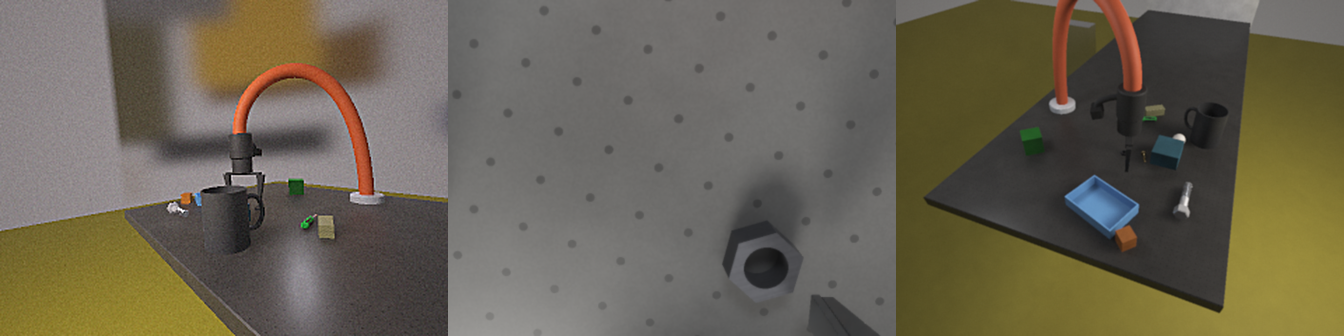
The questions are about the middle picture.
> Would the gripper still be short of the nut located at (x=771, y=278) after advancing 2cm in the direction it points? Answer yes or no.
no
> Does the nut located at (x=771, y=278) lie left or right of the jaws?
right
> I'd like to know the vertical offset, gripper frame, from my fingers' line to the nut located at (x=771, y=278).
up by 0.2cm
